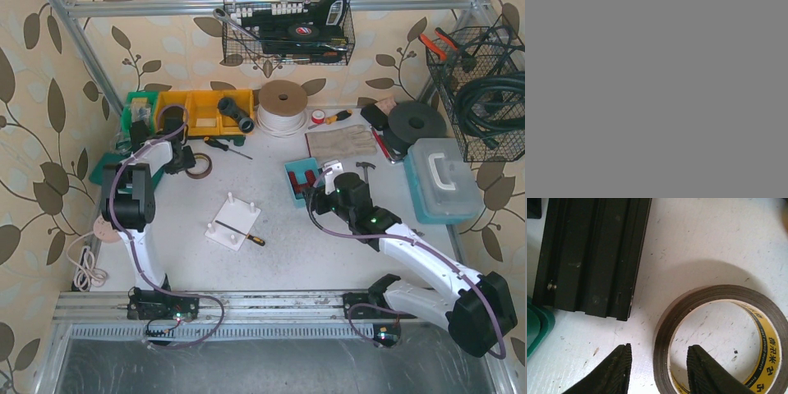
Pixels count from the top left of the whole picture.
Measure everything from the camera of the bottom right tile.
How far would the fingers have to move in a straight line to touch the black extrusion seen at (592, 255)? Looks like 7.5cm.
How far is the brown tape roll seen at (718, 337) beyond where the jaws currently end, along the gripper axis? The brown tape roll seen at (718, 337): 3.1cm.
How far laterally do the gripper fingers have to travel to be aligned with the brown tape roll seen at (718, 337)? From here, 4.6cm right.
